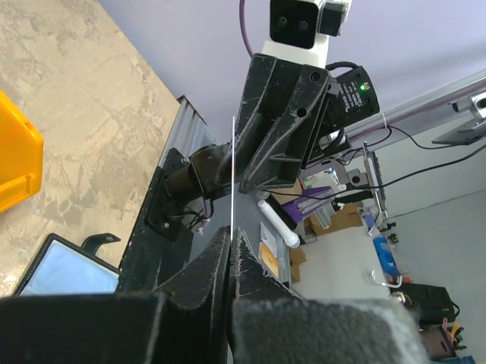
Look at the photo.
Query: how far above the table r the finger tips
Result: The drop is 26.7cm.
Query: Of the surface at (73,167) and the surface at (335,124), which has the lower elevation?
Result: The surface at (73,167) is lower.
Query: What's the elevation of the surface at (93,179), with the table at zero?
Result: Its height is 0.0cm.
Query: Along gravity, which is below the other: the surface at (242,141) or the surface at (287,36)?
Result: It's the surface at (242,141).
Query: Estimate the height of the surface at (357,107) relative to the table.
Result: It's 35.1cm up.
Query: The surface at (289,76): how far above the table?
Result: Its height is 30.9cm.
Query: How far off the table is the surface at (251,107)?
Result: It's 27.6cm up.
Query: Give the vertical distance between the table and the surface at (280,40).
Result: It's 31.2cm up.
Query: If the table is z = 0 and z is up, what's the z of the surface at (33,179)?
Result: Its height is 4.7cm.
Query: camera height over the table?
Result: It's 33.8cm up.
